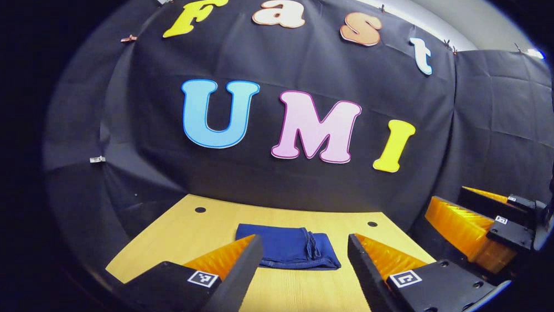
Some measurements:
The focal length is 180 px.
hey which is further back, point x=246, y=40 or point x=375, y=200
point x=375, y=200

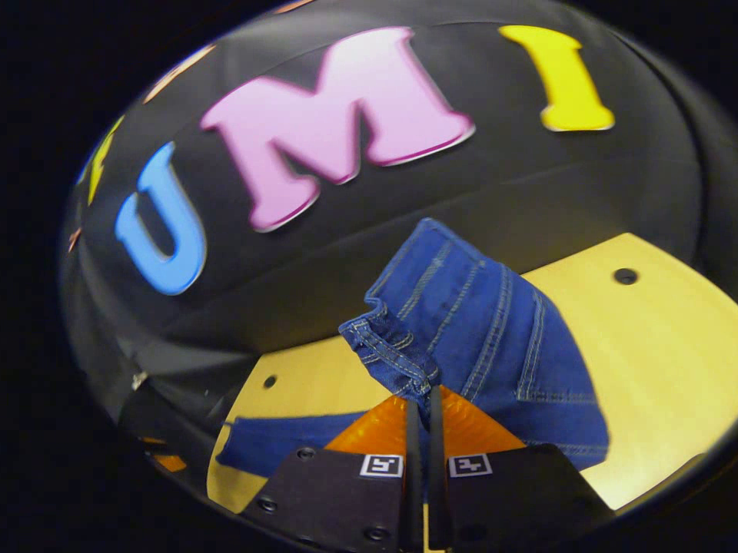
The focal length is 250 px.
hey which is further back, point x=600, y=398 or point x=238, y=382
point x=238, y=382

